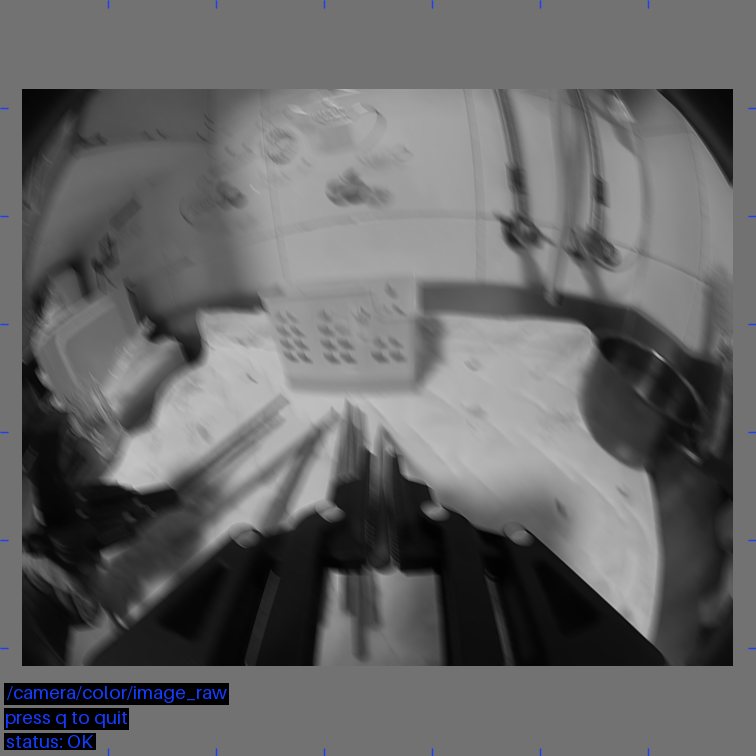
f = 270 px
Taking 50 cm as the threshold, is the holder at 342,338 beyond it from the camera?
No
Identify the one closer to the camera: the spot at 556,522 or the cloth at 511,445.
The spot at 556,522
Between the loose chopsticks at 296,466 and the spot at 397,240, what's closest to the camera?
The loose chopsticks at 296,466
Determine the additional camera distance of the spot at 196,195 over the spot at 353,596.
19.1 cm
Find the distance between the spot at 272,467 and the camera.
26.8 cm
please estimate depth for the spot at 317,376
36.3 cm
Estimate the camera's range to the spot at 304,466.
26.5 cm
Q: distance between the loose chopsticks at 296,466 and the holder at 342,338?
15.7 cm
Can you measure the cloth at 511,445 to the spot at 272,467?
25.5 cm
